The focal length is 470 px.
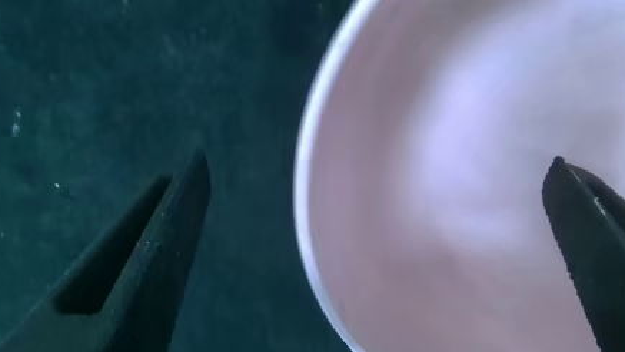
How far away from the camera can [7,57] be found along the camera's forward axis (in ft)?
0.542

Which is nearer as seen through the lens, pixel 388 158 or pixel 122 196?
pixel 388 158

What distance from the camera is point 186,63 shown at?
0.533 ft

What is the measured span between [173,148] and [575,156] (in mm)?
147

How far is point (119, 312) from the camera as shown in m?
0.086

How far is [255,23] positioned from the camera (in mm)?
155

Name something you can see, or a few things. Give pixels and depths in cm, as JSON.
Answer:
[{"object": "pink bowl", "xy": [488, 189], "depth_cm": 16.6}]

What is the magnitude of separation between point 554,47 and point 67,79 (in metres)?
0.165

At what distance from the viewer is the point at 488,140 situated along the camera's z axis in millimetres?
161

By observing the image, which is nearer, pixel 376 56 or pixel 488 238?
pixel 376 56

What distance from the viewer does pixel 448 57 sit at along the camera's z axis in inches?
5.75

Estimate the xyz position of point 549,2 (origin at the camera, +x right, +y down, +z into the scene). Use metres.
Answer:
(0.073, -0.054, 0.140)

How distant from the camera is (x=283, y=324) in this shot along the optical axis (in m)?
0.212

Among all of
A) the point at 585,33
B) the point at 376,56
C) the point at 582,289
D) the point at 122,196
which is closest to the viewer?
the point at 582,289

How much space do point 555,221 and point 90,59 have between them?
0.155 meters

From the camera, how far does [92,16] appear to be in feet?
0.517

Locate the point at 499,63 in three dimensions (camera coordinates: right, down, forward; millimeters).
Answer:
(62, -37, 151)

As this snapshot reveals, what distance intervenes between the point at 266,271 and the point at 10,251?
0.352 ft
